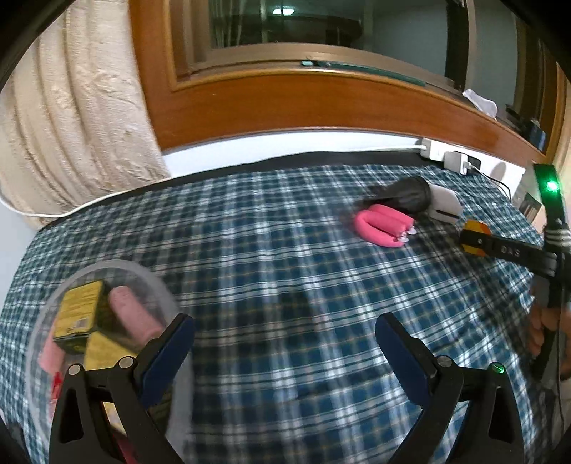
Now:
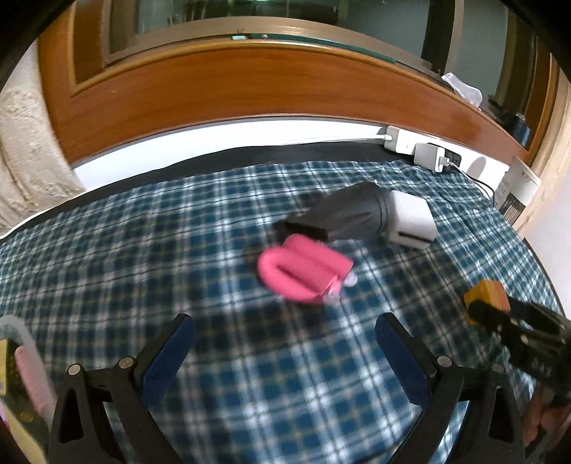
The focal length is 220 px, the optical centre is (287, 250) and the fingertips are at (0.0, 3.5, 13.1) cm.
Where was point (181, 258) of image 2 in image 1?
[295, 219]
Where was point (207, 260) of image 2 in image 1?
[314, 221]
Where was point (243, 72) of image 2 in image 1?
[316, 93]
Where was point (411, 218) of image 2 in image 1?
[445, 201]
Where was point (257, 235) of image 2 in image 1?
[345, 208]
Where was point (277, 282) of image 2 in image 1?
[367, 232]
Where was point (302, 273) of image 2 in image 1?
[383, 225]
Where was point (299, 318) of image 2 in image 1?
[383, 255]
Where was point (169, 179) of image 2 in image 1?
[261, 170]
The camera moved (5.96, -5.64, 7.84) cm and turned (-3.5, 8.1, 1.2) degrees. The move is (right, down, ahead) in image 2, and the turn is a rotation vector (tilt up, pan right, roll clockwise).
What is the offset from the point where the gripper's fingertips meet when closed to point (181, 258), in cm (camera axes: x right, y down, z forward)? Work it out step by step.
Same point in image 1: (295, 219)
Lens distortion: too large to triangulate
Depth ≈ 16.7 cm
Right of the camera ≈ -8.7 cm
Down from the camera ≈ 0.6 cm
Offset = (right, down, depth) − fingertips = (-8.7, 0.6, 16.7) − (0.0, 3.5, 13.1) = (-8.7, -2.9, 3.6) cm
Would closing now pinch that exact spot? no
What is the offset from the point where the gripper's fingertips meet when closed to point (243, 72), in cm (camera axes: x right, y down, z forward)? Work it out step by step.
Same point in image 1: (316, 93)
Lens distortion: too large to triangulate
Depth ≈ 19.6 cm
Right of the camera ≈ -5.2 cm
Down from the camera ≈ -21.4 cm
Offset = (right, down, depth) − fingertips = (-5.2, -21.4, 19.6) − (0.0, 3.5, 13.1) = (-5.2, -24.9, 6.5) cm
Would closing now pinch that exact spot? no
